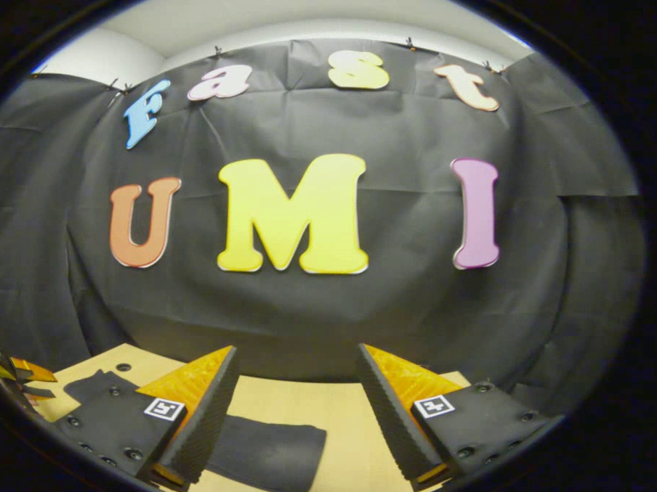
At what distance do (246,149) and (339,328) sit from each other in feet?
2.018

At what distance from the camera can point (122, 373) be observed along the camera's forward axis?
41.2cm

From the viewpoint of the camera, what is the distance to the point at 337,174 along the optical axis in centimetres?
57.1

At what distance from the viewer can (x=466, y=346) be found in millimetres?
571

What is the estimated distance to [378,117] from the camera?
0.574 meters

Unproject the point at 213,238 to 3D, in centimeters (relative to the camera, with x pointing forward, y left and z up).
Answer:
(57.8, 31.1, 2.6)

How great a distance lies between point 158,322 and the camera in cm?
56.5

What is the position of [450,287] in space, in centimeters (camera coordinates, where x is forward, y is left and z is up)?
(57.1, -34.0, -12.4)

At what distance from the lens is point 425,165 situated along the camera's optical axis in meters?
0.568

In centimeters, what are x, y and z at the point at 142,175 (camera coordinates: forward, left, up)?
(57.6, 62.4, 29.0)

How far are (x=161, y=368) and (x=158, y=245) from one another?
466 mm

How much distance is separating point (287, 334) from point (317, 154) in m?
0.549

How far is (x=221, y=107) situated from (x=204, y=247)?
0.530 meters

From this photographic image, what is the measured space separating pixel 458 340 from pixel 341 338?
36.2 cm

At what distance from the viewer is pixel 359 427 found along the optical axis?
387 millimetres

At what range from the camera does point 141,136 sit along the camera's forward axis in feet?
1.892

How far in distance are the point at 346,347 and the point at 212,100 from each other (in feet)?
3.265

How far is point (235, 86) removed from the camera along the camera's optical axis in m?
0.580
